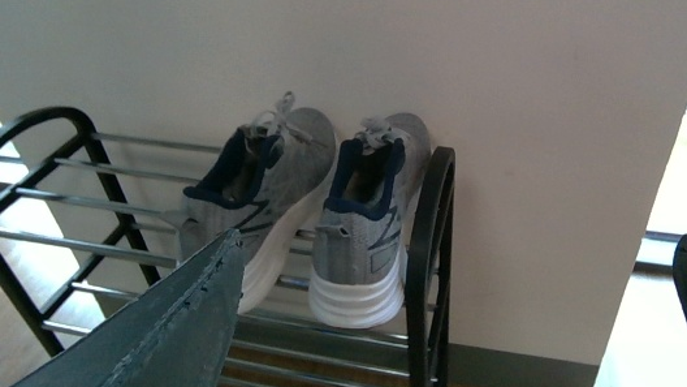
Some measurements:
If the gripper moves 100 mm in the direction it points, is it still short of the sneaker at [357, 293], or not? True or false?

true

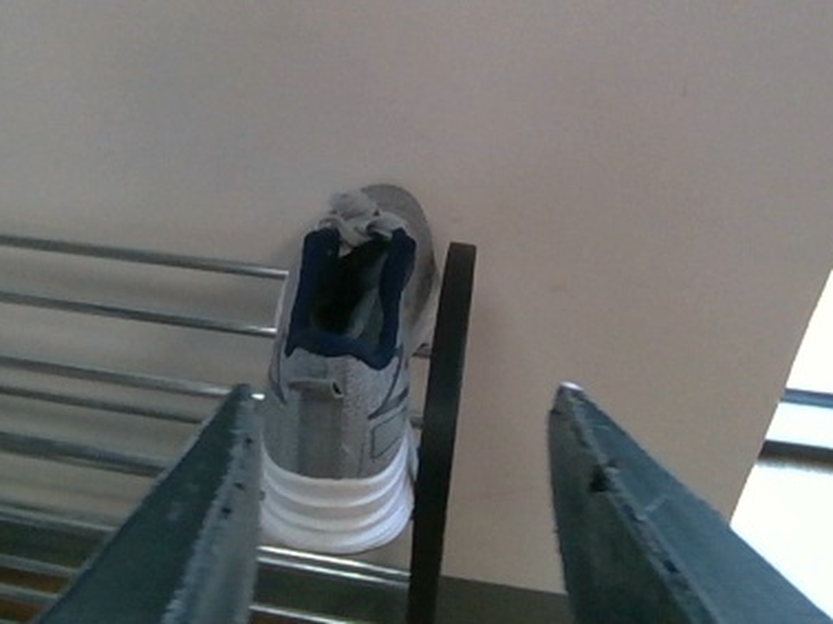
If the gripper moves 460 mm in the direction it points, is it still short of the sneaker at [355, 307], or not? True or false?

false

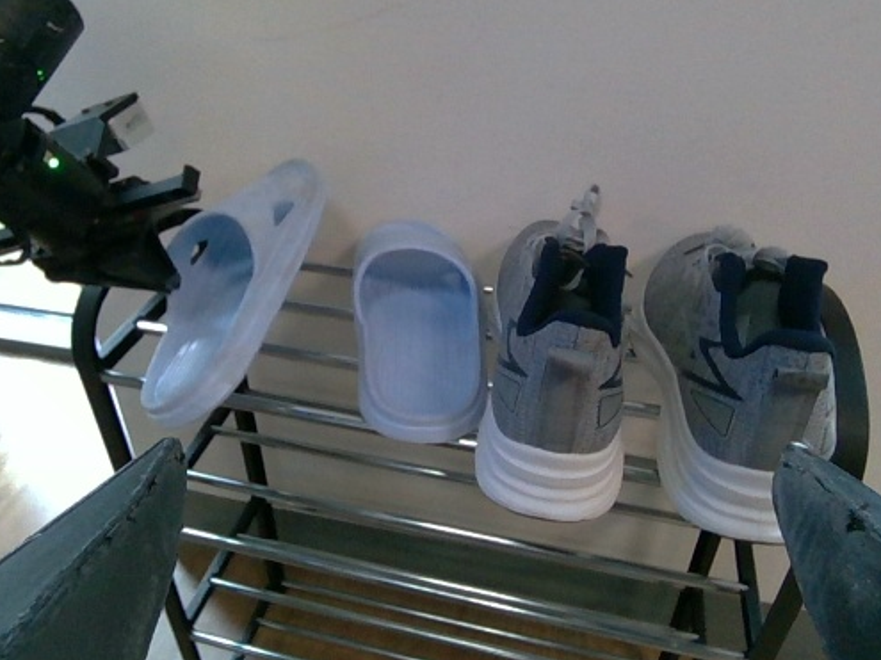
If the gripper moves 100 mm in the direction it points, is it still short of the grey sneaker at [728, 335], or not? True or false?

true

